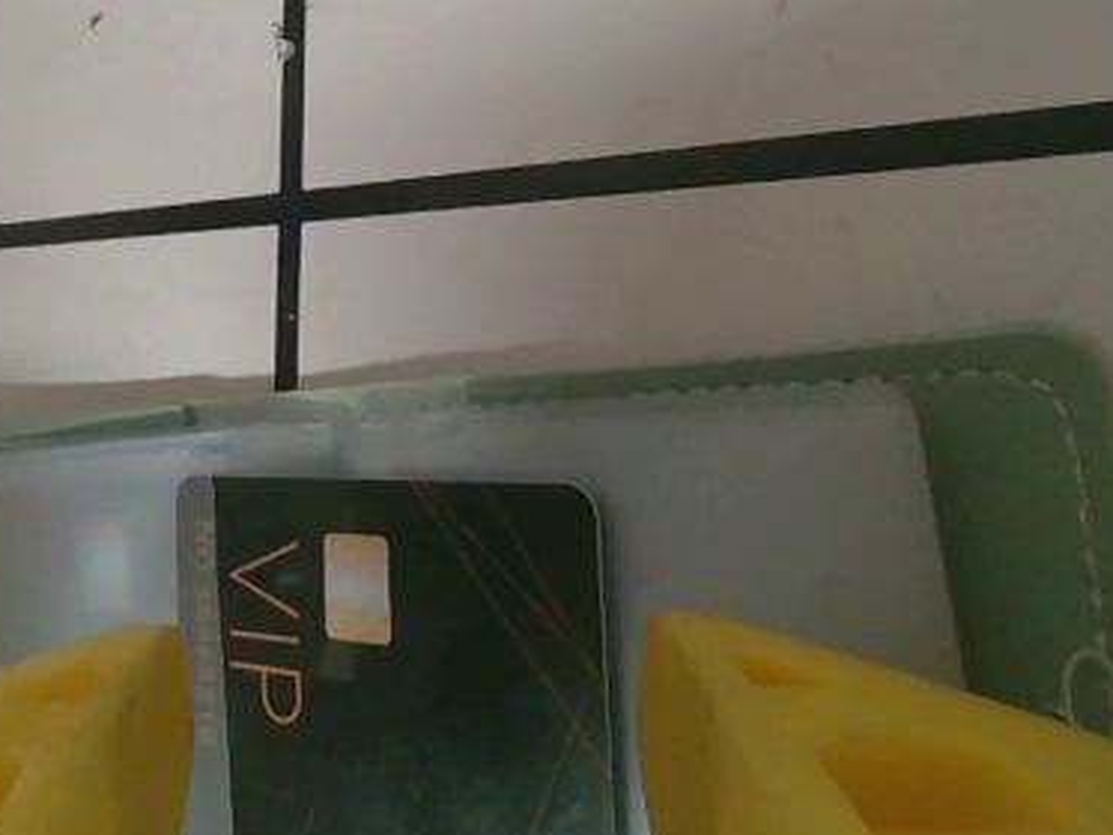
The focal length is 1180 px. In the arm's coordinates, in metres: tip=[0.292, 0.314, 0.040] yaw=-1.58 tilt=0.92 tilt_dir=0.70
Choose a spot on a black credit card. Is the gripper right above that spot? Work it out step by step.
Black credit card: pixel (446, 594)
Spot straight below the gripper: (583, 643)
Offset right in the picture ≈ -0.015 m
Offset up in the picture ≈ 0.003 m
Picture right, in the arm's axes = (cos(yaw), sin(yaw)) = (cos(-1.58), sin(-1.58)) = (-0.009, -1.000)
Picture up, in the arm's axes = (-sin(yaw), cos(yaw)) = (1.000, -0.009)
Move = offset right × picture right + offset up × picture up = -0.015 × (-0.009, -1.000) + 0.003 × (1.000, -0.009) = (0.003, 0.015) m
Target = tip + move = (0.292, 0.314) + (0.003, 0.015) = (0.295, 0.329) m
Distance to move = √(0.003² + 0.015²) = 0.015 m
Lined up (within 0.02 m)? 0.015 < 0.02, so yes
